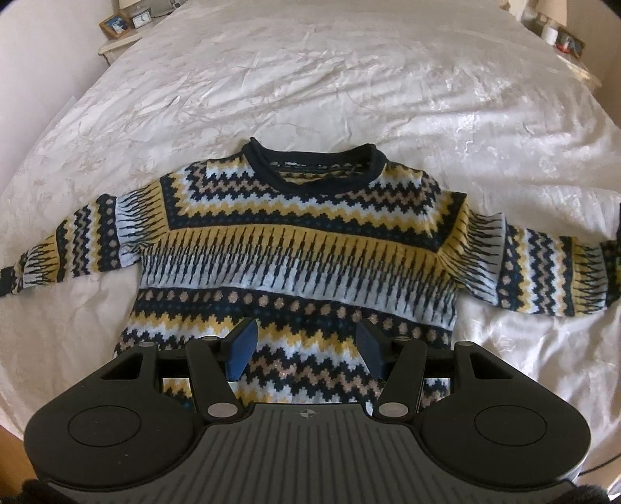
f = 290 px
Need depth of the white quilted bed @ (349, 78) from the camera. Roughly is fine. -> Roughly 47 cm from the viewpoint.
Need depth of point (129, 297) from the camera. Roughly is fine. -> Roughly 32 cm from the viewpoint.
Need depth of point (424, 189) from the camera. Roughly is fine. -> Roughly 34 cm from the viewpoint.
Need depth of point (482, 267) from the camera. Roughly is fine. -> Roughly 29 cm from the viewpoint.
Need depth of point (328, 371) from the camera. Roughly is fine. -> Roughly 26 cm from the viewpoint.
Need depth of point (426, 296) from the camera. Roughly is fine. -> Roughly 28 cm from the viewpoint.
